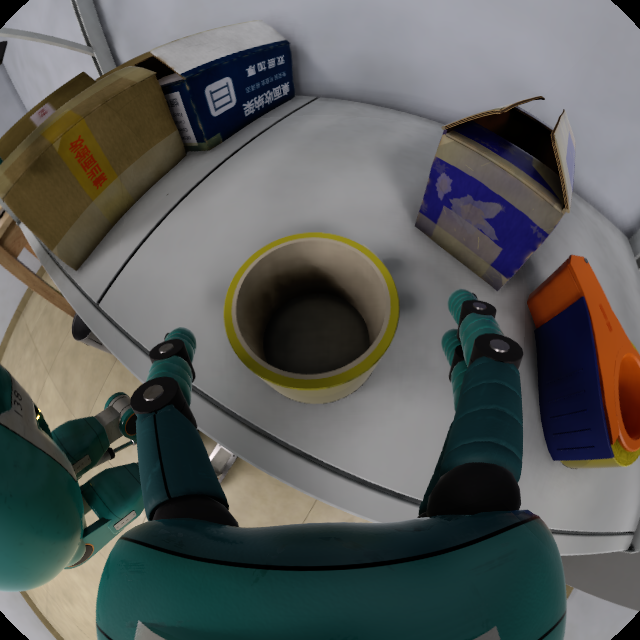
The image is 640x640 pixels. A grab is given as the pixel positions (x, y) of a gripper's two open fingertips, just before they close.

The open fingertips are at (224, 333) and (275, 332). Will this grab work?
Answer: Yes

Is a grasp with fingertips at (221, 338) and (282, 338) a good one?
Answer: Yes

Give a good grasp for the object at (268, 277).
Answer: [[224, 337], [273, 329]]

